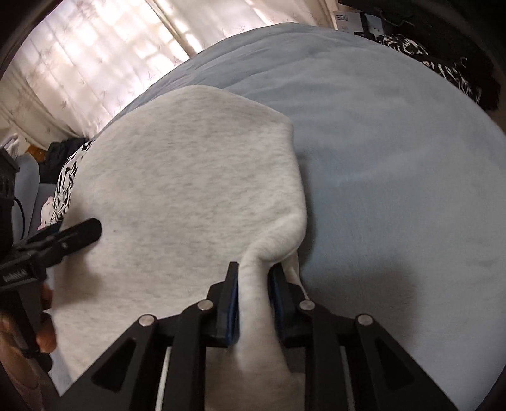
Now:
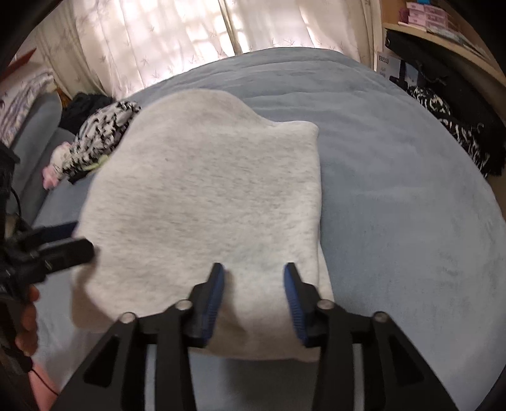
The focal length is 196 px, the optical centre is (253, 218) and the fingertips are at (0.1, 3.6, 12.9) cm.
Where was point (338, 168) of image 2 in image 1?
[311, 151]
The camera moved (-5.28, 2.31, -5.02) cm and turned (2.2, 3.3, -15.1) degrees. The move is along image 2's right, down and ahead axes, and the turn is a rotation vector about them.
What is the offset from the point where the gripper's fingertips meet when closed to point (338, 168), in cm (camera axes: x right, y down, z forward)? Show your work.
In image 1: (311, 151)
Lens distortion: too large to triangulate
Depth ≈ 24.5 cm
Right of the camera ≈ 11.6 cm
Down from the camera ≈ -6.9 cm
From the fingertips = (right, down, depth) - fingertips = (11.6, -6.9, 24.5) - (0.1, 3.6, 12.9) = (11.5, -10.5, 11.6) cm
Between the fingers? no
